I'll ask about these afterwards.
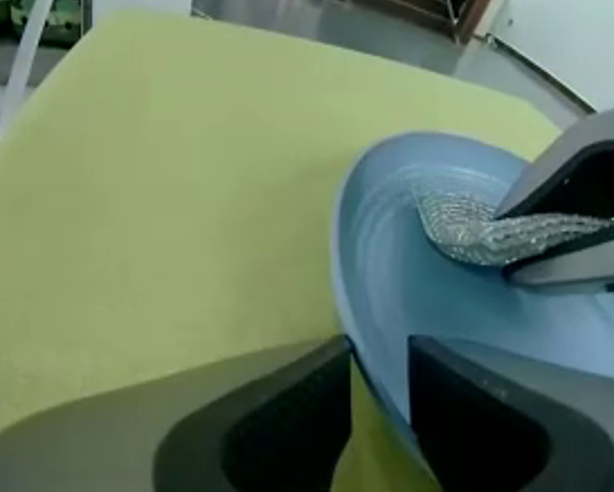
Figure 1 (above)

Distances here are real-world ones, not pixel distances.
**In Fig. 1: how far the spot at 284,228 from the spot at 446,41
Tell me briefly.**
approx 3.19 m

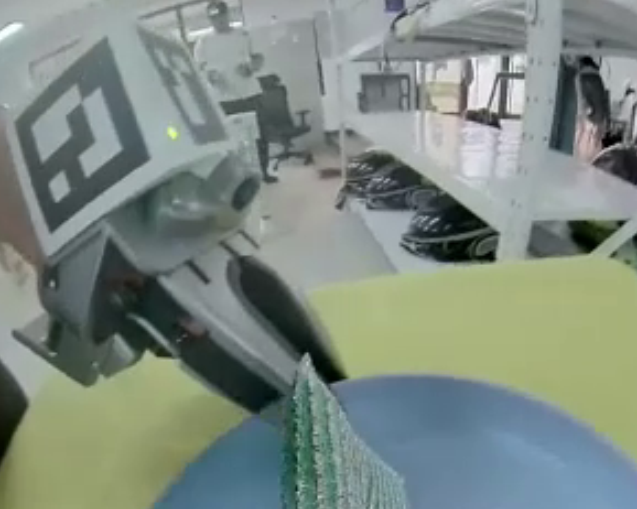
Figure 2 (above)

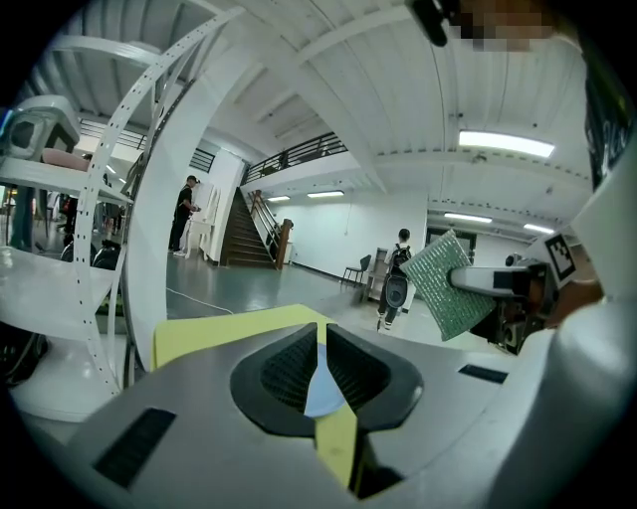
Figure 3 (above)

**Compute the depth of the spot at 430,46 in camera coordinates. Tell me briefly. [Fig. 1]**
That's 2.24 m.

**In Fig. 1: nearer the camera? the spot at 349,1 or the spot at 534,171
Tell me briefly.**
the spot at 534,171

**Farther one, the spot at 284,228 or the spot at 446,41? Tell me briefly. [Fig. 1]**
It would be the spot at 446,41.

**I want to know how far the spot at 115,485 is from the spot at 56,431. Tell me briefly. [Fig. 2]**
Approximately 0.09 m.

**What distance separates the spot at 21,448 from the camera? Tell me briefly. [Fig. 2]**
I'd say 0.18 m.

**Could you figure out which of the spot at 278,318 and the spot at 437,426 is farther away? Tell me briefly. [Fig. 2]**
The spot at 278,318 lies farther out.

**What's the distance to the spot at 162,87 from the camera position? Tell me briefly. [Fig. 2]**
The spot at 162,87 sits about 0.11 m away.

